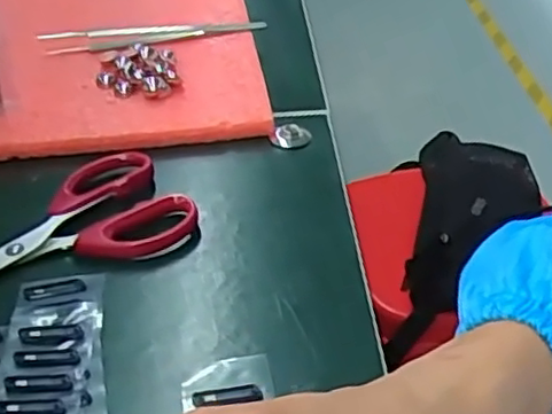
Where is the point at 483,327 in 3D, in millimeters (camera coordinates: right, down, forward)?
(79, 46, 281)

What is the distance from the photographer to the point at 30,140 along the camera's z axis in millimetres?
433

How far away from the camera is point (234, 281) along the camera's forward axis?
351 mm

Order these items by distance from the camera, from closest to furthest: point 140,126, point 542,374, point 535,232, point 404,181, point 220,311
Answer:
point 542,374 < point 535,232 < point 220,311 < point 140,126 < point 404,181

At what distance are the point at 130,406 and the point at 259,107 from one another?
0.212m

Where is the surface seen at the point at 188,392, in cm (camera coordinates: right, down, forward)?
(-3.5, 7.5, 30.2)

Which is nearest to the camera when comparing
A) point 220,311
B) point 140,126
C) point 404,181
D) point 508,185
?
point 220,311

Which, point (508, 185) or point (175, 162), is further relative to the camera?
point (508, 185)

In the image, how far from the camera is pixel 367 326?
0.329 m

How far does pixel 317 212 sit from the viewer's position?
395 millimetres

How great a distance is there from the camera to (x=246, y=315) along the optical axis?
0.335m

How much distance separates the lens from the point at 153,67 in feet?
1.577

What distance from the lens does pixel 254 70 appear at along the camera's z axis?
0.485 m

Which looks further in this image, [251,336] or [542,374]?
[251,336]

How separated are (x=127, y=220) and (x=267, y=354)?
0.108m

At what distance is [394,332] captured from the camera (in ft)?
2.556

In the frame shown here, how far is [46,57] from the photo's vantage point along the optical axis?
20.03 inches

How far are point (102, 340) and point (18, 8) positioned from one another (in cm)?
34.3

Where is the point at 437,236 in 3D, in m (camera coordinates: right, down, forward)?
(0.165, 0.030, 0.754)

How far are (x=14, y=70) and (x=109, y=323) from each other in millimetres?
238

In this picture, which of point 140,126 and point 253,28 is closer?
point 140,126

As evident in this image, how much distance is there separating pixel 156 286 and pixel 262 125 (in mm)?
133

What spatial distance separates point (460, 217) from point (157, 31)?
15.30 inches
